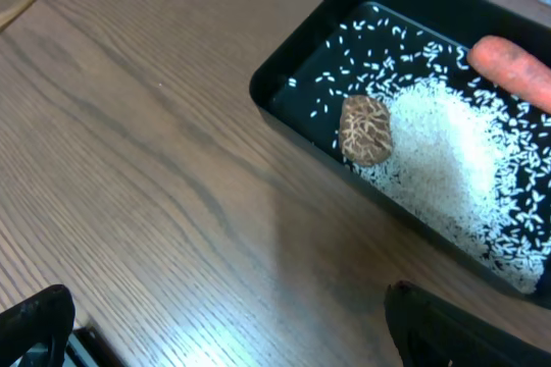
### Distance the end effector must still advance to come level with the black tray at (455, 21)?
25.1 centimeters from the fingertips.

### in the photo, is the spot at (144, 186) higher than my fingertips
Yes.

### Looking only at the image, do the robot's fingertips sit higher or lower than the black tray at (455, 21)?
The robot's fingertips are lower in the image.

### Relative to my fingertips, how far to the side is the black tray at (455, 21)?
19.8 centimeters right, more or less.

